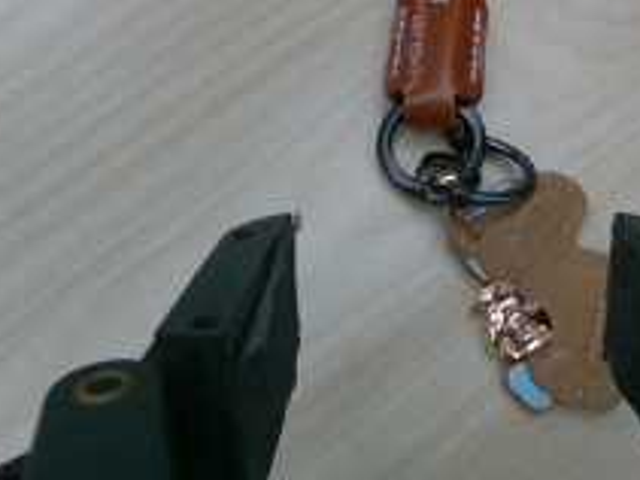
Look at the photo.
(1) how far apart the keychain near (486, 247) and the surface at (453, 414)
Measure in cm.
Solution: approximately 3.9 cm
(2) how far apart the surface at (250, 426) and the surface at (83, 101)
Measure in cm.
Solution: approximately 12.9 cm
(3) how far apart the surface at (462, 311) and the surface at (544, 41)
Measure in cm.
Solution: approximately 7.8 cm
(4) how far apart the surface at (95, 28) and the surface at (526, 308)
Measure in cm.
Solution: approximately 13.5 cm
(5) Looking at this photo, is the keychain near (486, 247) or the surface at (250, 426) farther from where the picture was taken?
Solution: the keychain near (486, 247)
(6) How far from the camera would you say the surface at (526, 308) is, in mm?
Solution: approximately 149 mm
